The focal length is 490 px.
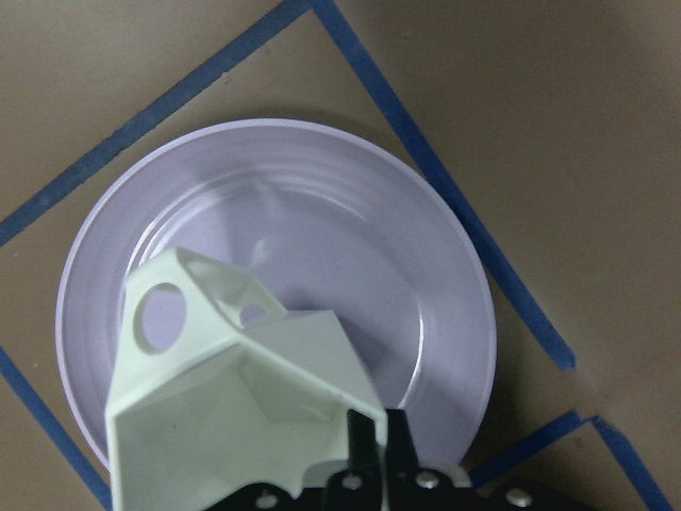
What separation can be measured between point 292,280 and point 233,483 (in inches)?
3.67

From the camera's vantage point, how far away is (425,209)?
0.22 meters

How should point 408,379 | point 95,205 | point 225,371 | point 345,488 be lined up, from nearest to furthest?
point 345,488 < point 225,371 < point 95,205 < point 408,379

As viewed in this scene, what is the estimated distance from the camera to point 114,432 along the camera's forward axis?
6.27 inches

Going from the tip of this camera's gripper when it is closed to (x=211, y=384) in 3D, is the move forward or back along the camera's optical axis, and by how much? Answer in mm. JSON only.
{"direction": "forward", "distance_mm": 22}

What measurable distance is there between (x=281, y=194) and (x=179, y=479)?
12.6 cm

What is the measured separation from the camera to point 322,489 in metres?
0.12

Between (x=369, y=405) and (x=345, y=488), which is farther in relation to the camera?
(x=369, y=405)

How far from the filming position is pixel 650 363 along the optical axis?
0.24 metres

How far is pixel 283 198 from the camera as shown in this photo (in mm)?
232

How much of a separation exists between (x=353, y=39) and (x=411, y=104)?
40mm

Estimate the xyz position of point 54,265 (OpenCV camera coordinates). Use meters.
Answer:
(-0.147, 0.006, 0.249)

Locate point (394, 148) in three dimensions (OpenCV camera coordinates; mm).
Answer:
(23, -50, 231)

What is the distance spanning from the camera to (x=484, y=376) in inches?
8.69

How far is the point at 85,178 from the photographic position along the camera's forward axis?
0.24 m

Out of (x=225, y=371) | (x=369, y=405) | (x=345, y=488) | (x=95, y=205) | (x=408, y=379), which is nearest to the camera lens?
(x=345, y=488)

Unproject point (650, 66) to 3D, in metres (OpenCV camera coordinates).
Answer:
(0.137, -0.084, 0.219)

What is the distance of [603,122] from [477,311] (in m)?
0.10

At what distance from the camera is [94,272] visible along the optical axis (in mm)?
232

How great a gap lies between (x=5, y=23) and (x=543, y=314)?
0.29 metres

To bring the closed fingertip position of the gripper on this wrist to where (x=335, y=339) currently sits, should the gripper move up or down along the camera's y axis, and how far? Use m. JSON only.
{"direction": "up", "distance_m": 0.022}

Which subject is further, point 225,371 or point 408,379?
point 408,379

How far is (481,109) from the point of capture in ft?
0.74

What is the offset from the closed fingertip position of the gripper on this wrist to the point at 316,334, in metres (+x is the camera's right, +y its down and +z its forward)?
(-0.024, -0.024, 0.050)

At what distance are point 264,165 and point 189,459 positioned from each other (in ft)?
0.41

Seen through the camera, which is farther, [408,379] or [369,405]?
[408,379]

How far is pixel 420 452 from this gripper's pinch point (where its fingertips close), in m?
0.09
